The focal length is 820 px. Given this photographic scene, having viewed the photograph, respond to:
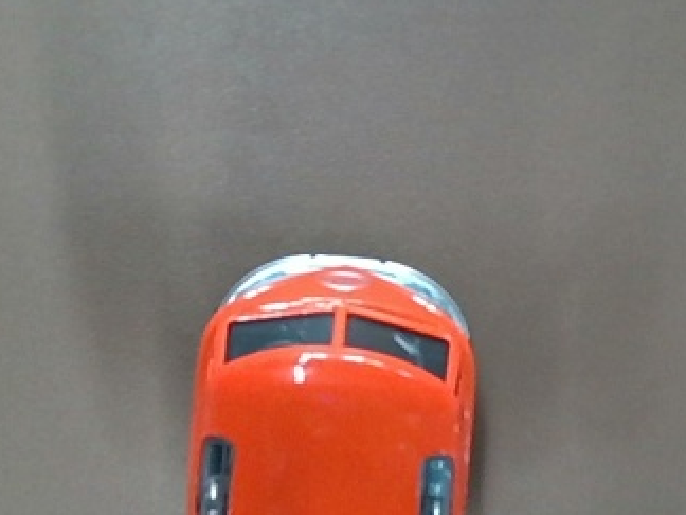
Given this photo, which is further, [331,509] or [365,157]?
[365,157]

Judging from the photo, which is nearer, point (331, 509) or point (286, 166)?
point (331, 509)

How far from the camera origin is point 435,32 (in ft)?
0.54

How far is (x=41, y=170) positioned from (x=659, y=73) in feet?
0.41

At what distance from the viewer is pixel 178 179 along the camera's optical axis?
168mm

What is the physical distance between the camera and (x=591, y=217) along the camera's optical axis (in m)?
0.17

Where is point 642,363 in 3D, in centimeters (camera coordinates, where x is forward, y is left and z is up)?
(16.6, -6.2, -2.2)

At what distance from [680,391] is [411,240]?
0.06m

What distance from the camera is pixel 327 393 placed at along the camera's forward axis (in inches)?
4.67

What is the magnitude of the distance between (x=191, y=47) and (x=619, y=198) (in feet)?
0.30

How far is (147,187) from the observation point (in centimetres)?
16.8

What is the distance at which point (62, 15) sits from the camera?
0.17 metres

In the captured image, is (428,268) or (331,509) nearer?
(331,509)

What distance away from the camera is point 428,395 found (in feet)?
0.40

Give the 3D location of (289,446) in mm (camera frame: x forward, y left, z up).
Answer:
(119, 8, -28)

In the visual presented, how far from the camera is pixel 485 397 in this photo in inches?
6.61

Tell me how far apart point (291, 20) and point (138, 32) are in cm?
3.0

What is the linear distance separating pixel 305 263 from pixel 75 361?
0.06 metres

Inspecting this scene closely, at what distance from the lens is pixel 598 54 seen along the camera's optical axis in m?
0.16

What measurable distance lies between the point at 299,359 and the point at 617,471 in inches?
3.35

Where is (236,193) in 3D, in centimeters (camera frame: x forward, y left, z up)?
(16.8, 2.1, 1.3)
